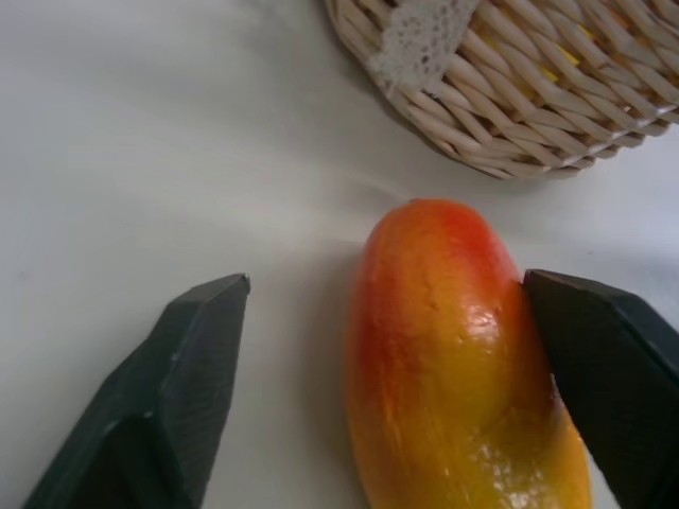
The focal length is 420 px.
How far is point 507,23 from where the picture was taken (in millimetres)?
131

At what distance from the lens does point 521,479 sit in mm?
74

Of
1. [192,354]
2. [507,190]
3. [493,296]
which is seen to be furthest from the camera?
[507,190]

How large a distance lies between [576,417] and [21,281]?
0.122 metres

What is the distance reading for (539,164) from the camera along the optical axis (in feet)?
0.604

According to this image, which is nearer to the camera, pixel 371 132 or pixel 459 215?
pixel 459 215

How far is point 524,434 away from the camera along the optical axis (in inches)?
3.09

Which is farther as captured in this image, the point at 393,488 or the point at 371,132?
the point at 371,132

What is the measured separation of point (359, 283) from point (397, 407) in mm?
31

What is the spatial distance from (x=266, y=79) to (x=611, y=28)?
111mm

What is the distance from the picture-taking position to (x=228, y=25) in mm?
152

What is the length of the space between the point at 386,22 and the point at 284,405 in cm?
13.8

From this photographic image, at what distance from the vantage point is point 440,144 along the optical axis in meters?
0.176

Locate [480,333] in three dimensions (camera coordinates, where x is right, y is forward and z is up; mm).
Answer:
(28, 84, -16)

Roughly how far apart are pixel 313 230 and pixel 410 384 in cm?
6.7

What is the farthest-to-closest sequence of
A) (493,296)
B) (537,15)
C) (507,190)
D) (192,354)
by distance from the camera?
(507,190), (537,15), (493,296), (192,354)

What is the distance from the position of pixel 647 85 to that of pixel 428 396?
13.4 cm

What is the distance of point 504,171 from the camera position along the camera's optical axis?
18.8cm

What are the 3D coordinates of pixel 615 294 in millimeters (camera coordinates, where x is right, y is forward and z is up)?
(48, 72, -7)

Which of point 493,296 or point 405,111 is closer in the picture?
point 493,296

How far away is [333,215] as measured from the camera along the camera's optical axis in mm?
142

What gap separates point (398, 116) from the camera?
174 millimetres

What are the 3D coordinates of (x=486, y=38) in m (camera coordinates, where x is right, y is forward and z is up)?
(0.049, 0.138, 0.072)
